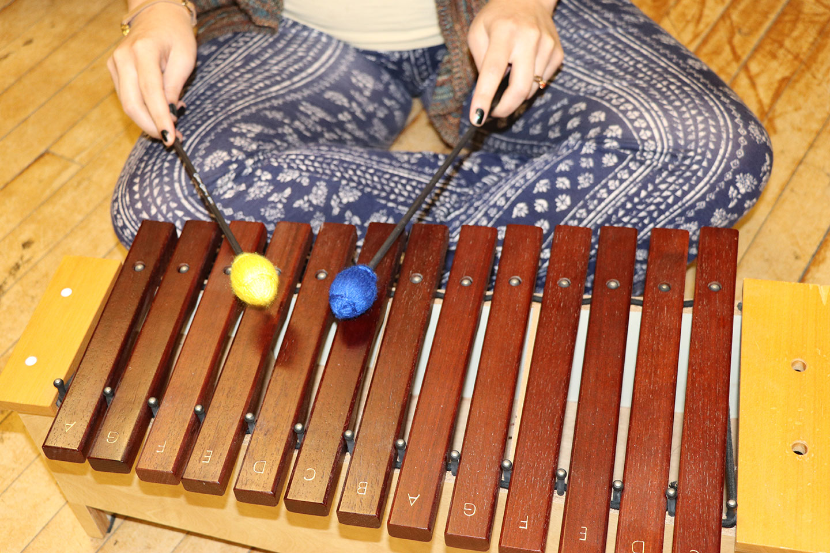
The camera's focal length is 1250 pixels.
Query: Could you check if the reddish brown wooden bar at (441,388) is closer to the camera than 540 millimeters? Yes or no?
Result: no
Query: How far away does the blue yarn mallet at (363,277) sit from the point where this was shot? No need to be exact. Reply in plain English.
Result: The blue yarn mallet at (363,277) has a depth from the camera of 1029 millimeters.
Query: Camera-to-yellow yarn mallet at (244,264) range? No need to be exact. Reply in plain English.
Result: The depth of the yellow yarn mallet at (244,264) is 1038 millimeters.
